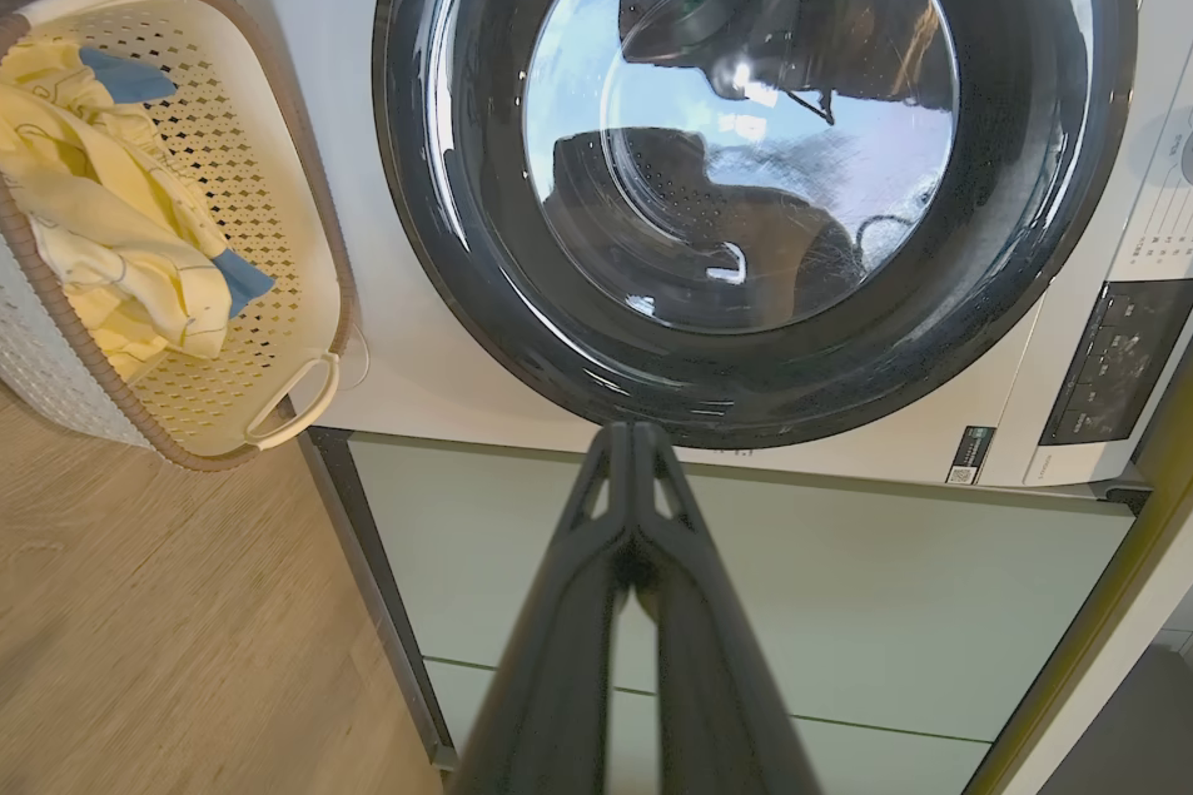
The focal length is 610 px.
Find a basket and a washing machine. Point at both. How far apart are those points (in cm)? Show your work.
Basket: pixel (197, 406), depth: about 45.9 cm
Washing machine: pixel (798, 178), depth: about 44.4 cm
Difference in the image plane: about 48.2 cm
Depth difference = 45.9 - 44.4 = 1.5 cm
Straight-line distance = sqrt(difference in the image plane^2 + depth difference^2) = sqrt(48.2^2 + 1.5^2) = 48.2 cm
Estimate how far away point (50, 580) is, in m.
0.435
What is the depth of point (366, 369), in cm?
60.0
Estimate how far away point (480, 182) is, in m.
0.452
